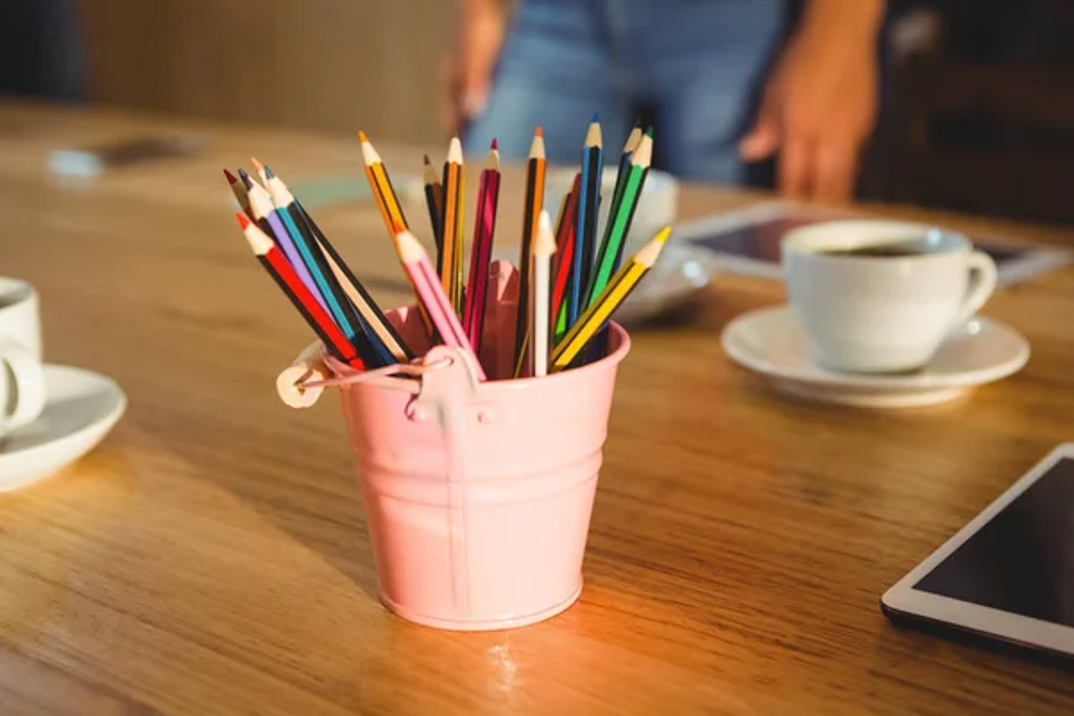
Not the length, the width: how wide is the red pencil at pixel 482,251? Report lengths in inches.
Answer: 0.3 inches
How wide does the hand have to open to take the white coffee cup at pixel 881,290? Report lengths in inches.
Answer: 3.8 inches
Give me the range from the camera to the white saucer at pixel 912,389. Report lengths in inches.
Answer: 34.9 inches
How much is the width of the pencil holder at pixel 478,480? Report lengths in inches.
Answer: 3.8 inches
